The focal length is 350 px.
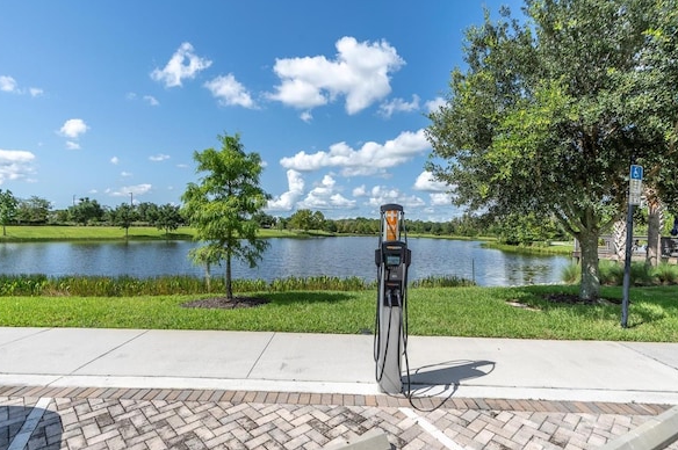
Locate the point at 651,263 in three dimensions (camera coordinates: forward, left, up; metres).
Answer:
(13.39, -11.78, -1.47)

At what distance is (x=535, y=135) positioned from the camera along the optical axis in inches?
216

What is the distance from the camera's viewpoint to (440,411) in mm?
3048

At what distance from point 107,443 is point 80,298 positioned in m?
6.87

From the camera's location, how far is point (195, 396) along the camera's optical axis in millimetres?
3227

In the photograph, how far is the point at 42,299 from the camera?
7586 millimetres

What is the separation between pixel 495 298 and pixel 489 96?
14.5ft

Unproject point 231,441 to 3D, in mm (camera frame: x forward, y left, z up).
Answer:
(2570, 781, -1575)

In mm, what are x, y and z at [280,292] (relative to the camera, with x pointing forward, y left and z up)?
(9036, 1497, -1734)

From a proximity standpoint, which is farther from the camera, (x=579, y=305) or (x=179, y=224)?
(x=179, y=224)

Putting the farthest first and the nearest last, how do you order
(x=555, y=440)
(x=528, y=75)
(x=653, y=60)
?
1. (x=528, y=75)
2. (x=653, y=60)
3. (x=555, y=440)

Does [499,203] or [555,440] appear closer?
[555,440]

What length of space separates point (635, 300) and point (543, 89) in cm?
543

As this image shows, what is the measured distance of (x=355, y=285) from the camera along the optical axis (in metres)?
10.9

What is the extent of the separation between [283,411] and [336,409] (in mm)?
445

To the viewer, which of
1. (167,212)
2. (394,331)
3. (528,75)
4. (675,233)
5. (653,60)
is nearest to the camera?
(394,331)

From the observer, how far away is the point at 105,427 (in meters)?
2.72

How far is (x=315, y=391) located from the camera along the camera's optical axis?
3345 millimetres

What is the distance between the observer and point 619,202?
280 inches

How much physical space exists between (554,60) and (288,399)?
6.97m

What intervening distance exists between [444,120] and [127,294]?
29.8 ft

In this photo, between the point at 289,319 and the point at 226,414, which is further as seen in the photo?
the point at 289,319

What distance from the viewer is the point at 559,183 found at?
21.1 feet
